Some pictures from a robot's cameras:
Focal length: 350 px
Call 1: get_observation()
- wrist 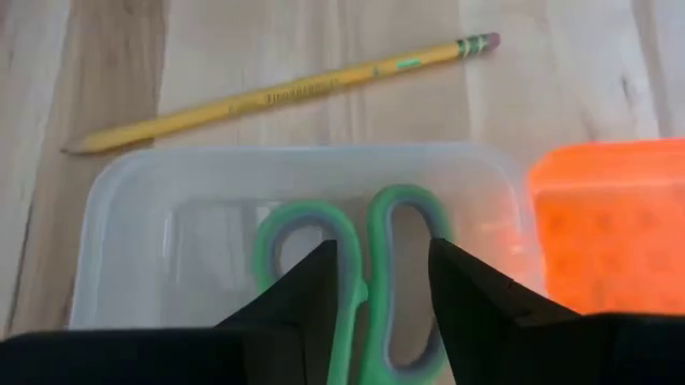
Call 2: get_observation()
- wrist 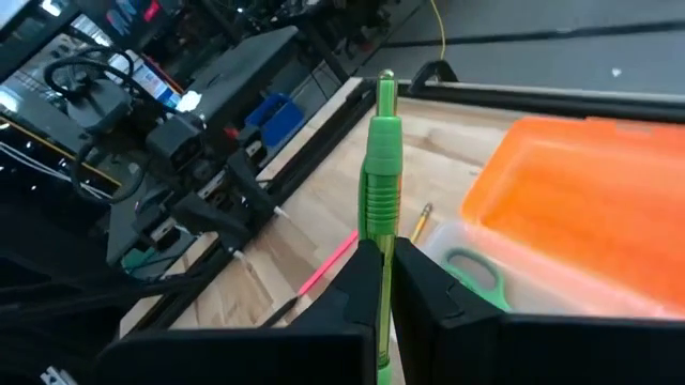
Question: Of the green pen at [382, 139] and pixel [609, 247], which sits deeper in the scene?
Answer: Pixel [609, 247]

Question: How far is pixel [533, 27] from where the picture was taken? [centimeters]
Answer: 209.9 centimetres

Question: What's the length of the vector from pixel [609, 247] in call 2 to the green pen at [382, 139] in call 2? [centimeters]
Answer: 28.4 centimetres

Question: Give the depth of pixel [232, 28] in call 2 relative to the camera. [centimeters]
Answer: 132.9 centimetres

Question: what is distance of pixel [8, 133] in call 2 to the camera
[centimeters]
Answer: 276.1 centimetres

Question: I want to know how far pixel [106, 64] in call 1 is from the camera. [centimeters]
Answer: 14.7 centimetres

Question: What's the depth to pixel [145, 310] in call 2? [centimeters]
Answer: 70.2 centimetres

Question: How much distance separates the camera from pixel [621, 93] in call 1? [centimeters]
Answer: 16.1 centimetres

